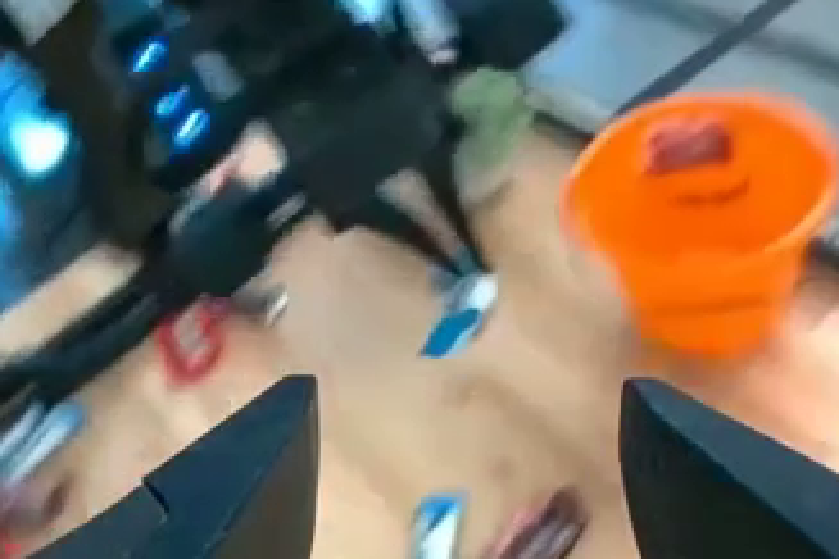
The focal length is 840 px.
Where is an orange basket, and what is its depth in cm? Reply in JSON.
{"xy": [699, 232], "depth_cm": 64.6}
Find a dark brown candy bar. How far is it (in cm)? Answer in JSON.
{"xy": [537, 539], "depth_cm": 53.5}
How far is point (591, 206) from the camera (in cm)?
58.4
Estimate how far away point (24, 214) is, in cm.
229.7
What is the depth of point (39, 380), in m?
0.771
